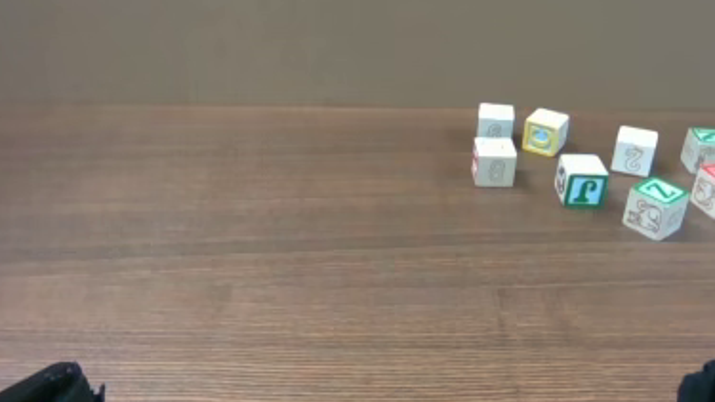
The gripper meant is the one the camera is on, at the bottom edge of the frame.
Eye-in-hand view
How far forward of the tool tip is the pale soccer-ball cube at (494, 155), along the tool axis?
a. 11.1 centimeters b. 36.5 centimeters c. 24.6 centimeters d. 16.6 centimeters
b
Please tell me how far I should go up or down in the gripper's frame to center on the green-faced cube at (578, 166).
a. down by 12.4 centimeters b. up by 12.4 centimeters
a
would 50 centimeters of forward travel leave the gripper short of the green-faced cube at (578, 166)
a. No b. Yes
a
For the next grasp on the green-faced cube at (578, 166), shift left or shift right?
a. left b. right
b
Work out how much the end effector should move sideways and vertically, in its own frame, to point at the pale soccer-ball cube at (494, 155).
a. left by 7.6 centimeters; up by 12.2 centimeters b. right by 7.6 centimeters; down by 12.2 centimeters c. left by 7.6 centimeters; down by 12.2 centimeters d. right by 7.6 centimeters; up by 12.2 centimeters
b
